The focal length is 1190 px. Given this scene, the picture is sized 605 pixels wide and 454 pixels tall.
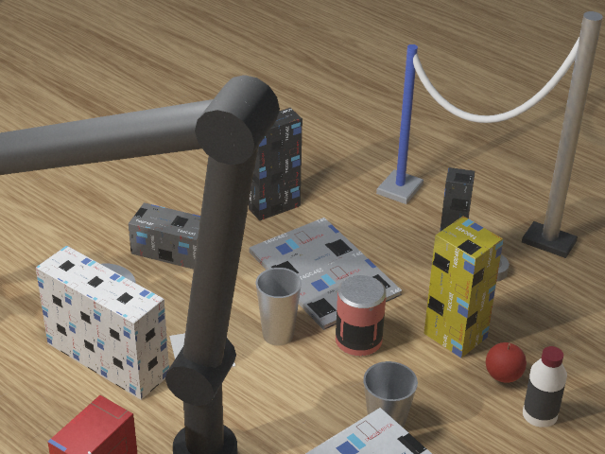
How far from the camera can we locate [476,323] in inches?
72.25

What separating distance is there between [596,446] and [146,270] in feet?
2.557

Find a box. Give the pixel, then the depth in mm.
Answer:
[462,286], 1774 mm

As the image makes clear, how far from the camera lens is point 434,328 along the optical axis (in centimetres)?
187.0

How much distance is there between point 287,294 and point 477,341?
308 mm

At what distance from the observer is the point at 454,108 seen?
6.636ft

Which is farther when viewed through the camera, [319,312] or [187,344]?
[319,312]

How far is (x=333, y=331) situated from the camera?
1.896m

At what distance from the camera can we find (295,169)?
2.086 m

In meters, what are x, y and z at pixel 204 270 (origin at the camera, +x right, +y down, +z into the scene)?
(-0.117, 0.051, 1.422)

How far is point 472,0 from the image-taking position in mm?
2762

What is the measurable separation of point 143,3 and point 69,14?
0.170 metres

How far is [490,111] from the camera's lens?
94.51 inches

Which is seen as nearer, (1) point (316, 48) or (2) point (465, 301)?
(2) point (465, 301)

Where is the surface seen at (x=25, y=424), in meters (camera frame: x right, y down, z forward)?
(-0.402, 0.287, 1.733)

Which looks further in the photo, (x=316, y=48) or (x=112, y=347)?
(x=316, y=48)

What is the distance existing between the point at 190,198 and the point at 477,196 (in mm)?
524

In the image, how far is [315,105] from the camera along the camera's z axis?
94.65 inches
